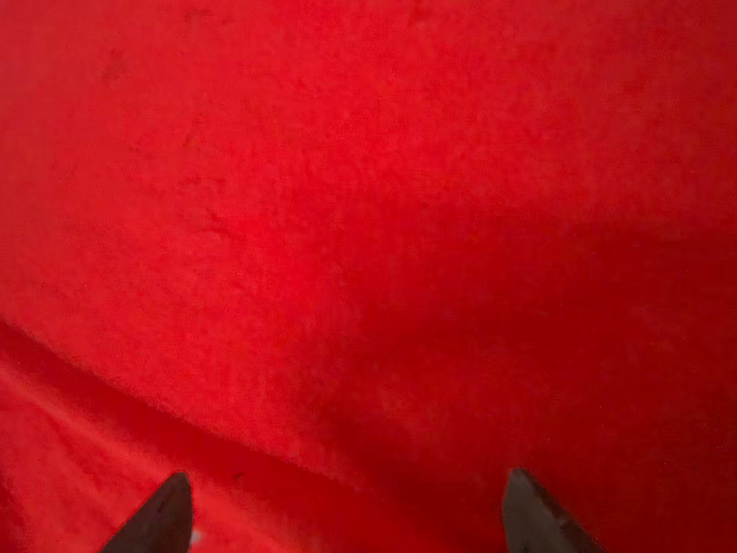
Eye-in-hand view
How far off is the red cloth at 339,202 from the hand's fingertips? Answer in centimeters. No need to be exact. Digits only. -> 7
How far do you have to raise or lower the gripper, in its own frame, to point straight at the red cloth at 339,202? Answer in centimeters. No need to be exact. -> up: 4
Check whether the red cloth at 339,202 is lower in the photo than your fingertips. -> no
